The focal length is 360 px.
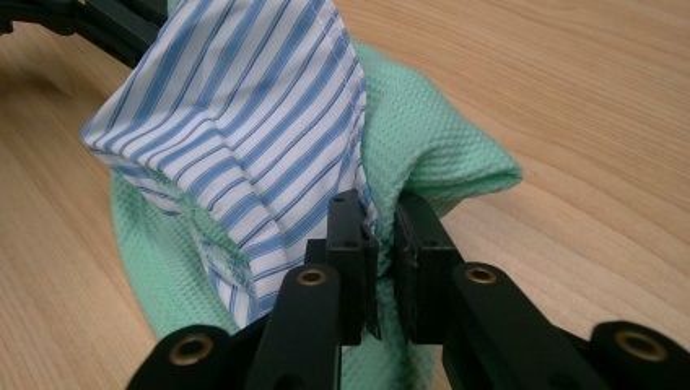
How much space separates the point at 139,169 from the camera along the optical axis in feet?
0.405

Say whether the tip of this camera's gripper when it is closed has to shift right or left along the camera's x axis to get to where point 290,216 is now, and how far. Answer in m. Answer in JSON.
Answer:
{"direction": "left", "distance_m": 0.024}

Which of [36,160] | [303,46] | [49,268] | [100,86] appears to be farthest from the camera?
[100,86]

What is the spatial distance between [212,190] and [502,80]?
15.7cm

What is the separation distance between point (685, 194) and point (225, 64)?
0.189 meters

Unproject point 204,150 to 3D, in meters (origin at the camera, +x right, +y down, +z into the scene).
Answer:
(-0.045, -0.014, 0.113)

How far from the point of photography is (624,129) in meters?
0.164

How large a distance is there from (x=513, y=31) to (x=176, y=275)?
212 millimetres

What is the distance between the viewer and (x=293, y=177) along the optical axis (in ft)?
0.357

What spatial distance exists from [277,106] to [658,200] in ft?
0.523

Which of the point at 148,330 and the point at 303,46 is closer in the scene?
the point at 303,46

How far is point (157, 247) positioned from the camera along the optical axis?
0.143 metres

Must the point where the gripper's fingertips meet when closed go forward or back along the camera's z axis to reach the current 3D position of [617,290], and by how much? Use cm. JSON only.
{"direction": "forward", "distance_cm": 2.0}

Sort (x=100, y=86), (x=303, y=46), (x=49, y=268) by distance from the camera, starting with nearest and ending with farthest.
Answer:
(x=303, y=46) < (x=49, y=268) < (x=100, y=86)

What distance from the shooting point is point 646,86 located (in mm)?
174

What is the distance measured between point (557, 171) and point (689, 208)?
51mm

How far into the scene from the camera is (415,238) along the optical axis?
0.075 metres

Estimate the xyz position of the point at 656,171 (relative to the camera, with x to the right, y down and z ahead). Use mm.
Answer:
(135, -10, 152)

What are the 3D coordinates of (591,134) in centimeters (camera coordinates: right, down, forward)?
(11.5, -2.8, 16.4)

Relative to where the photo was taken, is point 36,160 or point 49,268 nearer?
point 49,268

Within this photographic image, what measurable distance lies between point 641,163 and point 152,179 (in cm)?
20.1

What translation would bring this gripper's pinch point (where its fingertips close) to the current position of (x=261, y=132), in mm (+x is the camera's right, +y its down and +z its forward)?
(-36, -27, 5)

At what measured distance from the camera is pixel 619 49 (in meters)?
0.187

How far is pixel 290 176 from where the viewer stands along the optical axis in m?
0.109

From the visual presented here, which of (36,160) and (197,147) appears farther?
(36,160)

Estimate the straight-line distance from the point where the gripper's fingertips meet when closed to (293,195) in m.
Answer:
0.026

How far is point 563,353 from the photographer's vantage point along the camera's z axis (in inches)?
1.92
